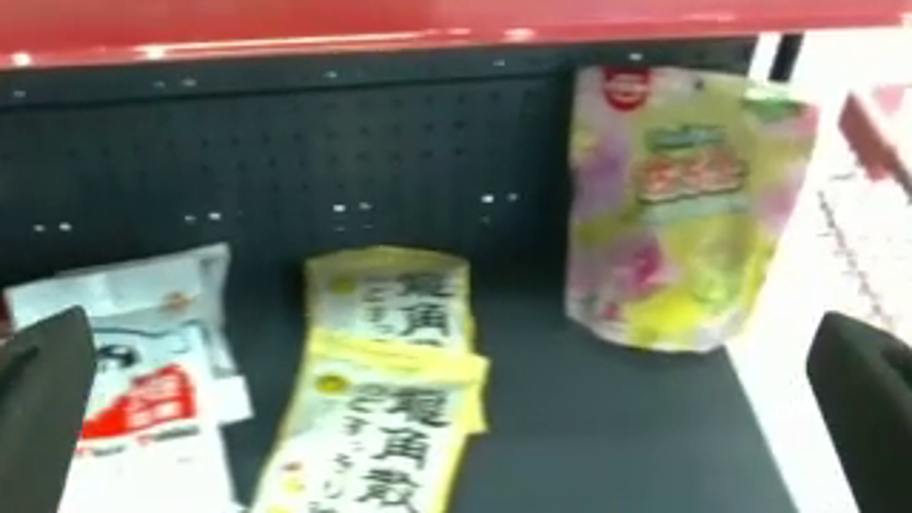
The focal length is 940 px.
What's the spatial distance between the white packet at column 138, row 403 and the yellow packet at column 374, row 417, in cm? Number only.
16.4
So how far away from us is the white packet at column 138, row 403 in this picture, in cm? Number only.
65.2
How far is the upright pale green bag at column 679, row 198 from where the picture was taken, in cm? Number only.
67.0
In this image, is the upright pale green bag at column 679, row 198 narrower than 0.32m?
Yes.
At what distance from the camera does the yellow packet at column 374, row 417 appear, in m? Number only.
0.663
